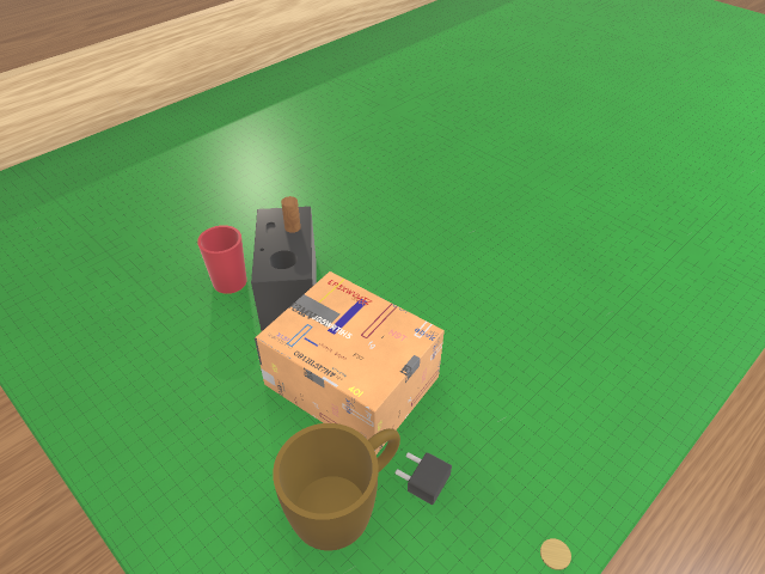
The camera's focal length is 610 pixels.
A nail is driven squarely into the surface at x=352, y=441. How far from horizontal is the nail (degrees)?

3

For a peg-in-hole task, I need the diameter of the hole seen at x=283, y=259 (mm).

28

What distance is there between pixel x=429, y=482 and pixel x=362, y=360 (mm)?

117

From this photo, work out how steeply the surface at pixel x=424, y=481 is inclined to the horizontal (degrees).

1

